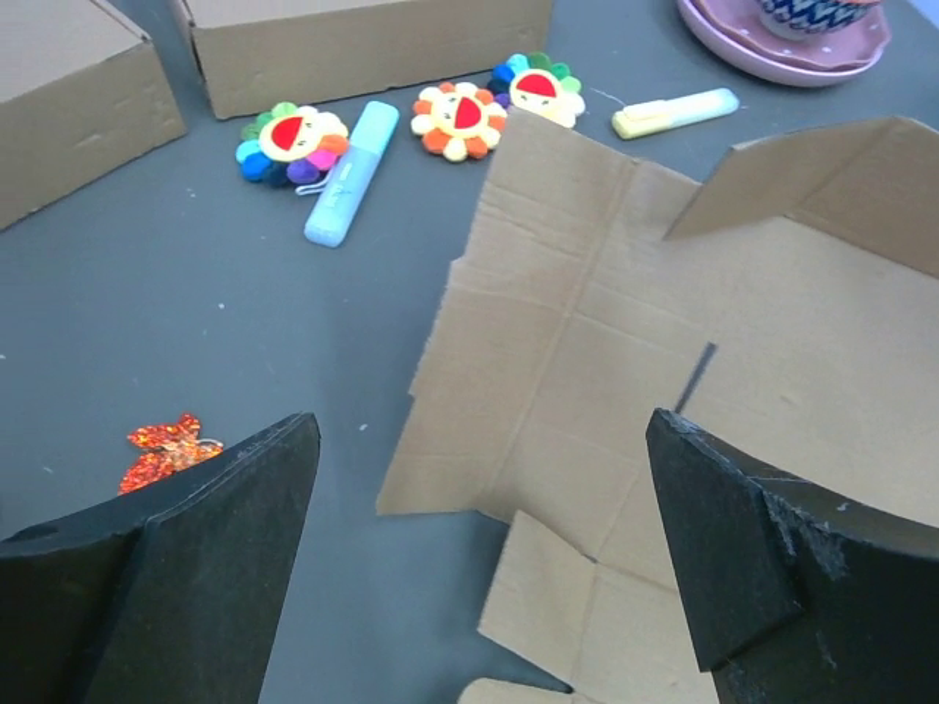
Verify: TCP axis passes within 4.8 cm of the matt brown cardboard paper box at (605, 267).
No.
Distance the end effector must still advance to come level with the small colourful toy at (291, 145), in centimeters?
Approximately 24.5 cm.
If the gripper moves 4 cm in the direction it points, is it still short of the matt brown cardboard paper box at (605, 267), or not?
Yes.
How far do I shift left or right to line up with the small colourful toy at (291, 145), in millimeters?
119 mm left.
